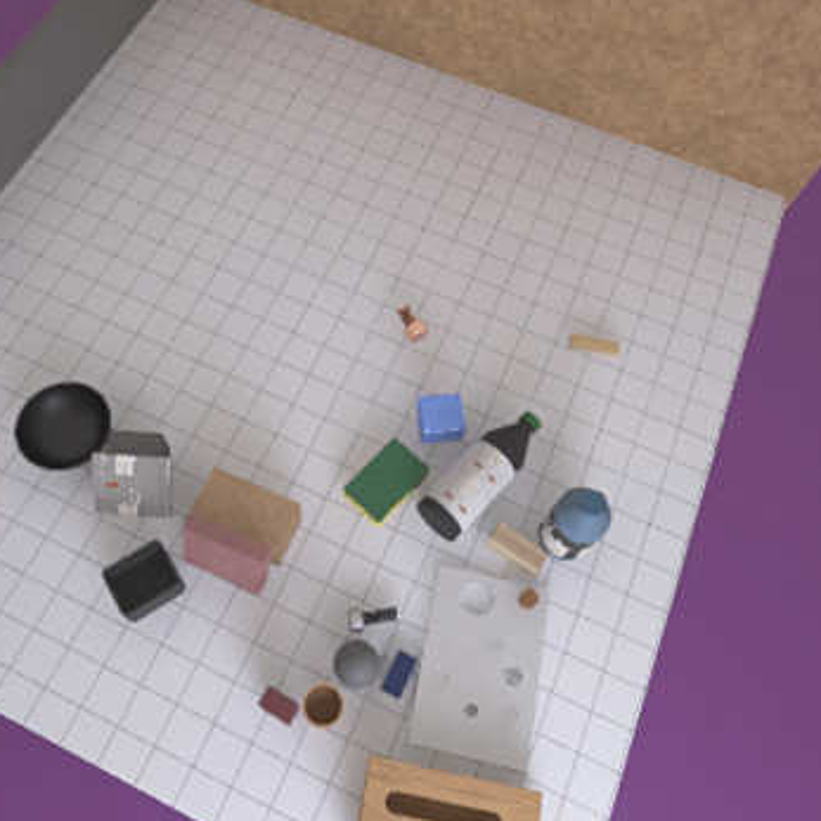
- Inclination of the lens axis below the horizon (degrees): 67
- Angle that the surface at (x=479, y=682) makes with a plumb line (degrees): 90
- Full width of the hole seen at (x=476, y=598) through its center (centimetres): 4.2
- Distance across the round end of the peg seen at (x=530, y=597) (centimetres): 2.3
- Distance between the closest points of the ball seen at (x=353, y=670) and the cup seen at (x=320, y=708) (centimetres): 1.2
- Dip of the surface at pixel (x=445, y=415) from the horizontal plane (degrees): 0
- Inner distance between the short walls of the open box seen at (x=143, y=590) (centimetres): 7.4
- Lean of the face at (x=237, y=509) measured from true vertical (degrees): 90
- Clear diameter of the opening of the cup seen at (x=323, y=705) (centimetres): 4.3
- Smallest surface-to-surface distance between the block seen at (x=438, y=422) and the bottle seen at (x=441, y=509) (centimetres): 2.1
